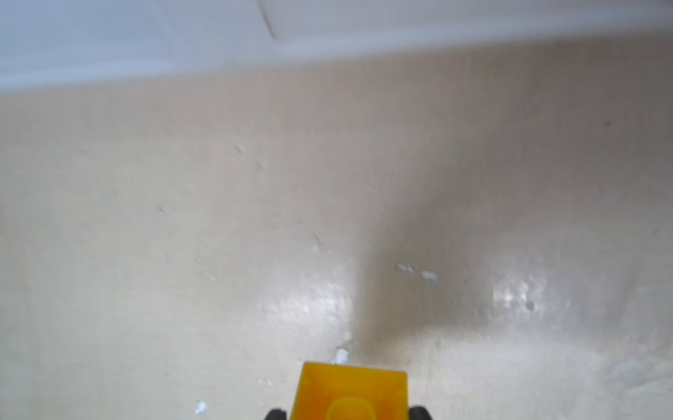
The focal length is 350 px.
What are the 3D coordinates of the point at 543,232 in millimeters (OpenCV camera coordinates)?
(71, 7, 119)

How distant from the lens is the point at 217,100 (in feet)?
0.46

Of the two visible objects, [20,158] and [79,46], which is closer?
[79,46]

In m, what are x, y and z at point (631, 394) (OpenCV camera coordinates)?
(0.106, 0.062, 0.121)

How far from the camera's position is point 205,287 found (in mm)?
159

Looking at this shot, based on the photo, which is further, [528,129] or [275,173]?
[275,173]

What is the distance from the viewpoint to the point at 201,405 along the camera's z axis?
17.3 cm

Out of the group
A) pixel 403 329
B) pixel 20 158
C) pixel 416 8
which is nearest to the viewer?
pixel 416 8

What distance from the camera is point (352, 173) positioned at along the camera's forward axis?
0.13m

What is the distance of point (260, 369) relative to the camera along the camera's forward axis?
0.16 m

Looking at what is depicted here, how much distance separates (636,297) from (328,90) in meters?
0.12

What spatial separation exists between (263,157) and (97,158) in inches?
3.15

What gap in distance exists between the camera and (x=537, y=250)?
121 mm

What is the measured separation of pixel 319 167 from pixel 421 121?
0.132 feet

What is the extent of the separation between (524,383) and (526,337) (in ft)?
0.06

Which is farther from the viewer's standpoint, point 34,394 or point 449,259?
point 34,394

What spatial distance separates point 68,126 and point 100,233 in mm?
46

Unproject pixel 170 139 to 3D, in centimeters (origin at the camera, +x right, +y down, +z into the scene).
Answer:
(-6.8, -2.7, 15.0)

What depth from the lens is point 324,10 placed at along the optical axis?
8.6cm

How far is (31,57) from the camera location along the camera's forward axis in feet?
0.37

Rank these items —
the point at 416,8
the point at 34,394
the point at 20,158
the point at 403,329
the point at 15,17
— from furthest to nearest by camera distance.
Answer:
the point at 34,394, the point at 20,158, the point at 403,329, the point at 15,17, the point at 416,8

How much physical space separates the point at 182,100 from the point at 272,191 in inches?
1.93

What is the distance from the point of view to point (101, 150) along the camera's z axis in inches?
6.29
